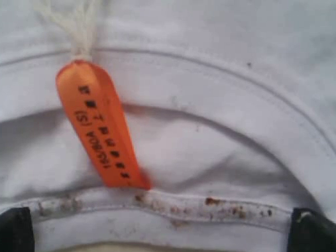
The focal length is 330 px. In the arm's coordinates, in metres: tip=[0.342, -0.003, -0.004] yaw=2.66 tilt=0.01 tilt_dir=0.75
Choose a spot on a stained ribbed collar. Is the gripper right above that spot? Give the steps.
Stained ribbed collar: at (168, 212)
Where the gripper would land: (164, 215)
Gap right in the picture: about 0.002 m
Gap up in the picture: about 0.001 m
Picture right, in the arm's axes = (cos(yaw), sin(yaw)) = (cos(2.66), sin(2.66)) = (-0.886, 0.463)
Picture up, in the arm's axes = (-sin(yaw), cos(yaw)) = (-0.463, -0.886)
Move = gap right * picture right + gap up * picture up = 0.002 * (-0.886, 0.463) + 0.001 * (-0.463, -0.886) = (-0.002, 0.000) m
Target = tip + move = (0.342, -0.003) + (-0.002, 0.000) = (0.340, -0.003) m
Length of the move = sqrt((-0.002)^2 + 0.000^2) = 0.002 m
Lined up (within 0.02 m)? 0.002 < 0.02, so yes
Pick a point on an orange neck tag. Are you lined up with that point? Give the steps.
Orange neck tag: at (98, 126)
Where the gripper would land: (164, 215)
Gap right in the picture: about -0.022 m
Gap up in the picture: about 0.039 m
Picture right, in the arm's axes = (cos(yaw), sin(yaw)) = (cos(2.66), sin(2.66)) = (-0.886, 0.463)
Picture up, in the arm's axes = (-sin(yaw), cos(yaw)) = (-0.463, -0.886)
Move = gap right * picture right + gap up * picture up = -0.022 * (-0.886, 0.463) + 0.039 * (-0.463, -0.886) = (0.001, -0.045) m
Target = tip + move = (0.342, -0.003) + (0.001, -0.045) = (0.343, -0.048) m
Length of the move = sqrt(0.001^2 + (-0.045)^2) = 0.045 m
Lined up (within 0.02 m)? 0.045 >= 0.02, so no
